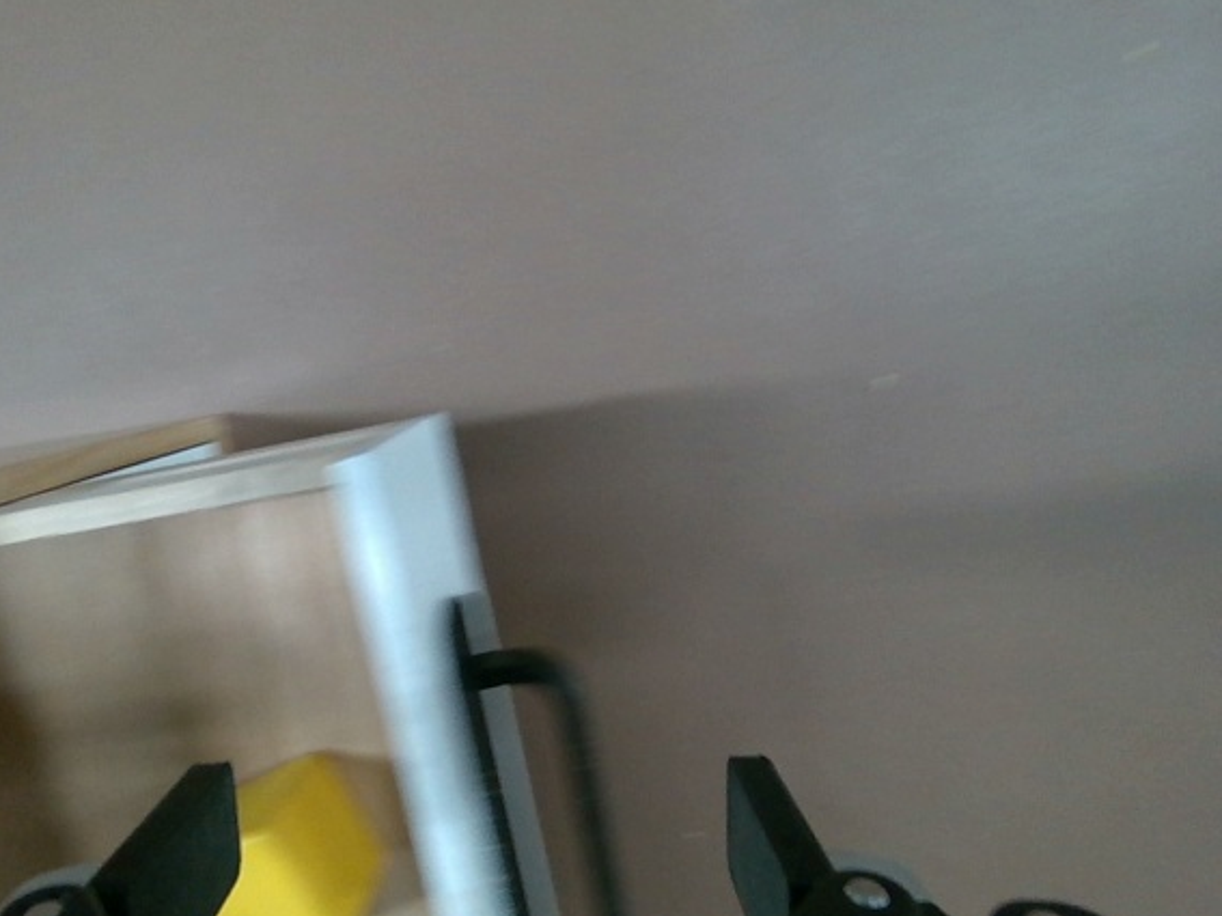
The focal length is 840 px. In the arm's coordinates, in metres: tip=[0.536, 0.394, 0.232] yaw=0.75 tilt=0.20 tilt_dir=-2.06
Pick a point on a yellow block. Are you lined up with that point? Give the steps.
Yellow block: pixel (304, 891)
Going straight down, the gripper lands at: (606, 506)
Gap right in the picture ≈ -0.076 m
Gap up in the picture ≈ -0.088 m
Picture right, in the arm's axes = (cos(yaw), sin(yaw)) = (cos(0.75), sin(0.75)) = (0.732, 0.682)
Picture up, in the arm's axes = (-sin(yaw), cos(yaw)) = (-0.682, 0.732)
Move = gap right · picture right + gap up · picture up = -0.076 · (0.732, 0.682) + (-0.088) · (-0.682, 0.732) = (0.004, -0.116) m
Target = tip + move = (0.536, 0.394) + (0.004, -0.116) = (0.540, 0.278) m
Distance to move = √(0.004² + (-0.116)²) = 0.116 m
Lined up (within 0.02 m)? 0.116 ≥ 0.02, so no
